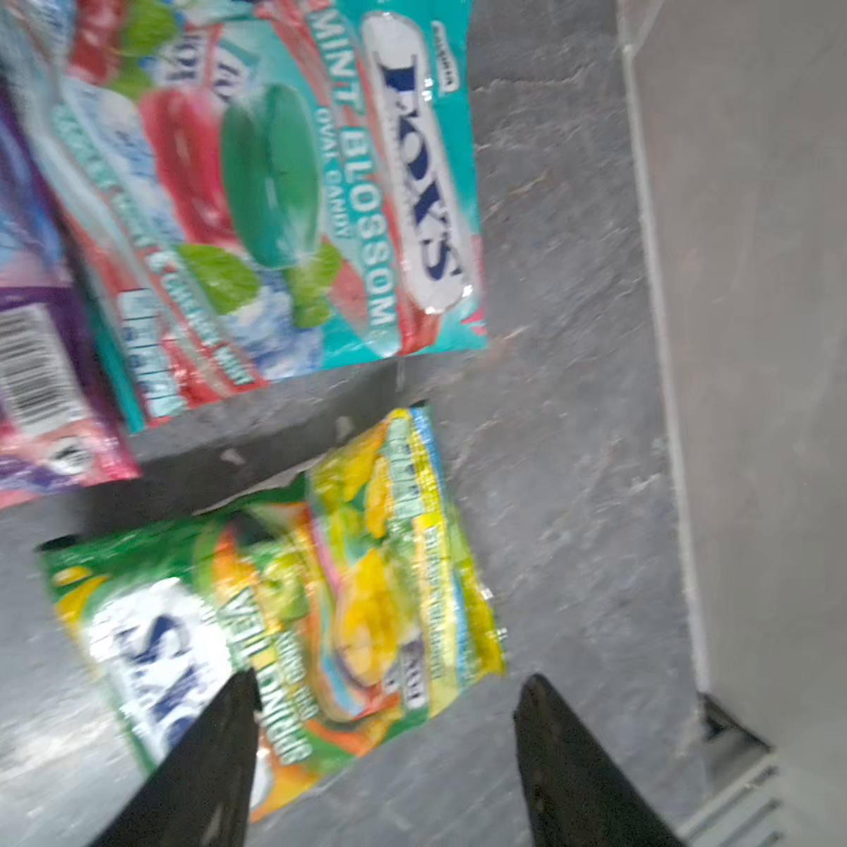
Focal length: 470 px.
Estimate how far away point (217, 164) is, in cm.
14.6
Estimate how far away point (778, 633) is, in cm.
30.7
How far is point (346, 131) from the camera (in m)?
0.159
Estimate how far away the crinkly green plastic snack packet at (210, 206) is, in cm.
16.0
